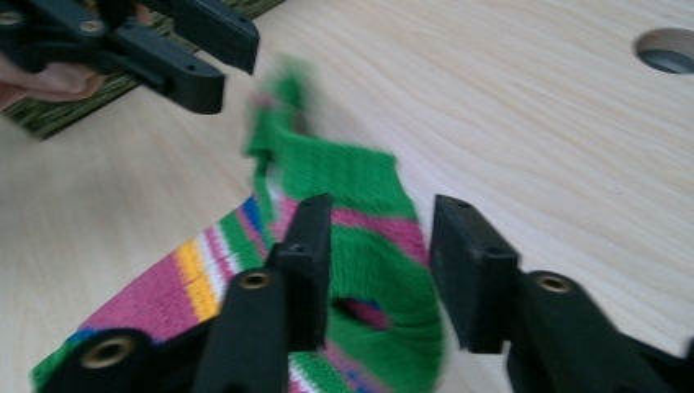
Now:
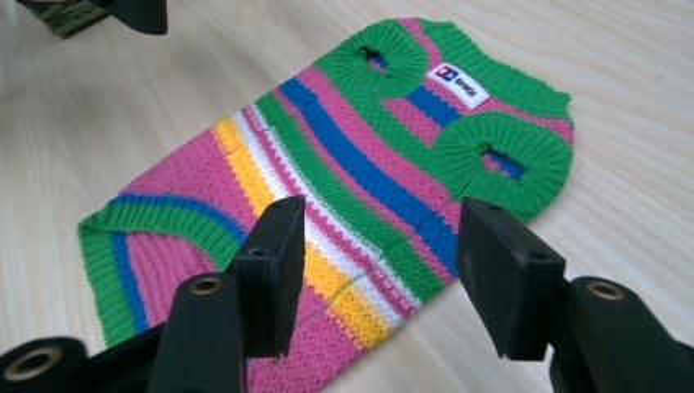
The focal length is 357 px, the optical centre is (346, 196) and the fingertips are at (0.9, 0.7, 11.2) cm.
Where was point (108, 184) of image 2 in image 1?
[73, 307]
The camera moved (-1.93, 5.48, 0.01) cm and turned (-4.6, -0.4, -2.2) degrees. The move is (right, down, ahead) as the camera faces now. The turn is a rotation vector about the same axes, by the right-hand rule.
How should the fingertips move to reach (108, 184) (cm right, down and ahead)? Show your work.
Same point in image 1: (73, 307)
Lens distortion: small
Without the rotation = (73, 307) rotated by (4.6, 0.4, 2.2) degrees = (79, 266)
Shift in y = 266 - 184 = 82 px
Pixels from centre = 266 - 196 = 70 px
Depth = (focal length * move down - pixels from centre * move ahead) / shift = (357 * 5.48 - 70 * 0.01) / 82 = (1956.36 - 0.7) / 82 = 1955.66 / 82 = 23.8 cm
Right of the camera ~ -16.0 cm
Down from the camera ~ -0.8 cm
From the fingertips = (right, down, depth) - fingertips = (-16.0, -0.8, 23.8) - (0.9, 0.7, 11.2) = (-16.9, -1.5, 12.6) cm
Between the fingers? no
